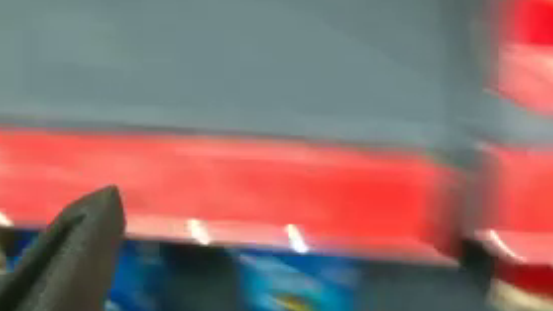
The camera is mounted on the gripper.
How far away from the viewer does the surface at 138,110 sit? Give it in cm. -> 26.6 cm
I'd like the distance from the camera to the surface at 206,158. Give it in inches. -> 10.0 in
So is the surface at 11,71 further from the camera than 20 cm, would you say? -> Yes
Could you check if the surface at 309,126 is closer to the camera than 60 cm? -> Yes
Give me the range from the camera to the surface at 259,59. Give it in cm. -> 28.1 cm
